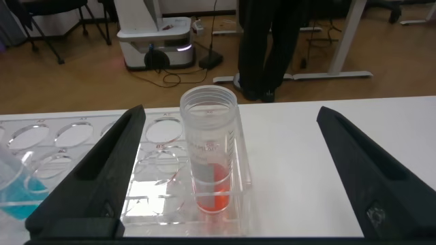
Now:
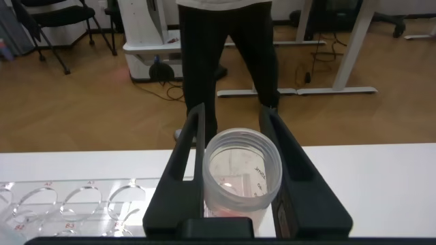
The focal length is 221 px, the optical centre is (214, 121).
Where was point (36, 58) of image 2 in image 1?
[29, 48]
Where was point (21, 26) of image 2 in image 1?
[11, 15]
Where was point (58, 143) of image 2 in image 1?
hidden
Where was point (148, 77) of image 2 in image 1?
[143, 65]
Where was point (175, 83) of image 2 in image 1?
[171, 71]
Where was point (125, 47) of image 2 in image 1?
[119, 34]
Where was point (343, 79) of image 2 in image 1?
[339, 64]
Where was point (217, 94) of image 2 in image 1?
[213, 80]
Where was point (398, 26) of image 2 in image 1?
[394, 12]
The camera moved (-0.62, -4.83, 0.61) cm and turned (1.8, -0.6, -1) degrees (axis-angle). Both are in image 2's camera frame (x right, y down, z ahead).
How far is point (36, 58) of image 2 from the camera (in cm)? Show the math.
In image 1: (29, 48)
Lens distortion: small
Without the rotation = (29, 48) rotated by (-1.8, 0.6, 1) degrees = (36, 53)
Parallax in y = 53 - 58 = -5 px, too small to triangulate
Depth ≈ 233.9 cm
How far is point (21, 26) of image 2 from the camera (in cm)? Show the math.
In image 1: (11, 15)
Lens distortion: small
Without the rotation = (11, 15) rotated by (-1.8, 0.6, 1) degrees = (20, 21)
Parallax in y = 21 - 26 = -5 px, too small to triangulate
Depth ≈ 237.6 cm
